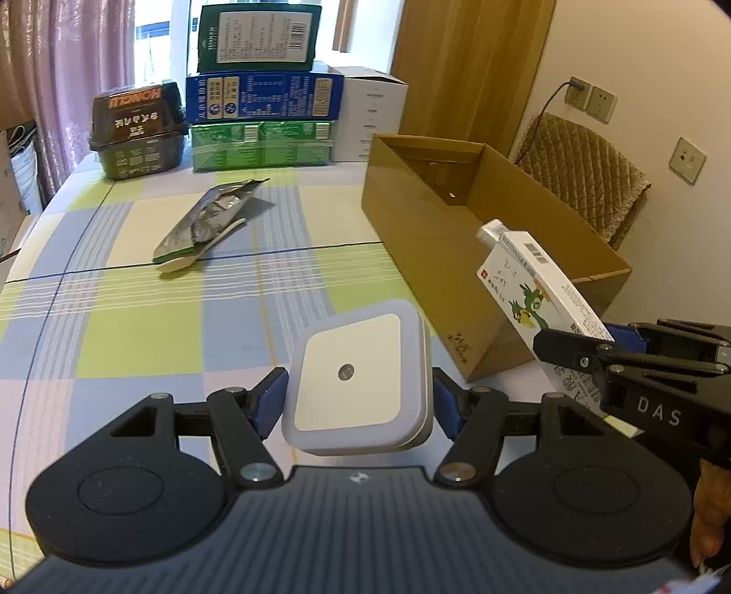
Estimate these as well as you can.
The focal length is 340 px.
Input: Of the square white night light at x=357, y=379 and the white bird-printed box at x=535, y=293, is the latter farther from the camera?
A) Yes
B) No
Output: A
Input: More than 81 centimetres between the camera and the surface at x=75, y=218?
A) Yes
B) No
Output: B
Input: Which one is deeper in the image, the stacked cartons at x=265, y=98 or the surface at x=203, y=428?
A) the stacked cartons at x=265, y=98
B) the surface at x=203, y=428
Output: A
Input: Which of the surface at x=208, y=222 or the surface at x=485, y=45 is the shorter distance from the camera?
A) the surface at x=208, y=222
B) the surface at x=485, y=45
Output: A
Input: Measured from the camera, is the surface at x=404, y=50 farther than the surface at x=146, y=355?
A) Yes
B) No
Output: A
